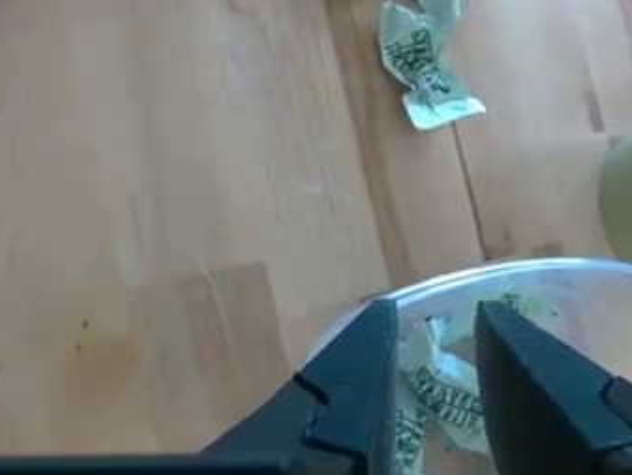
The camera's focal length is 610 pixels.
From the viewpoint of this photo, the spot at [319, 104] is 0.219 meters away.
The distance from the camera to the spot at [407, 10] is 0.225 meters.
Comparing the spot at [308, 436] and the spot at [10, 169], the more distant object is the spot at [10, 169].
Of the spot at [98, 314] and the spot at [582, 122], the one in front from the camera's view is the spot at [98, 314].
